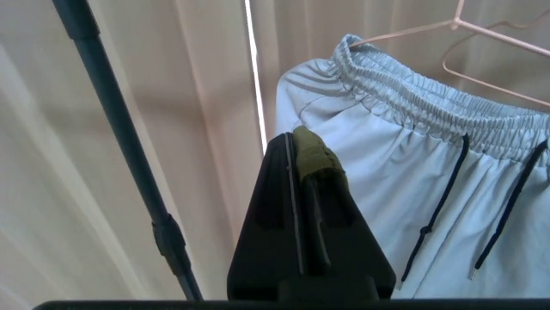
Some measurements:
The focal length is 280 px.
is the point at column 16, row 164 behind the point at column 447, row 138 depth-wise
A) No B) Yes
B
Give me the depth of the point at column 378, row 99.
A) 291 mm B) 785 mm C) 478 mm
A
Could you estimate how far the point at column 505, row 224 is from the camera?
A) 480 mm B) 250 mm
B
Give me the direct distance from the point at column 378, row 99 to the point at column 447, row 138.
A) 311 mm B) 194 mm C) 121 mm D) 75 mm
D
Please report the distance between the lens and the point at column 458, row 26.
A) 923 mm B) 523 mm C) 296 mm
B
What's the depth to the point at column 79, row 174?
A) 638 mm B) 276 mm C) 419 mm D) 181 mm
A
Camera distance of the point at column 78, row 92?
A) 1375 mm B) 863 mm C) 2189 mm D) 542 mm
D
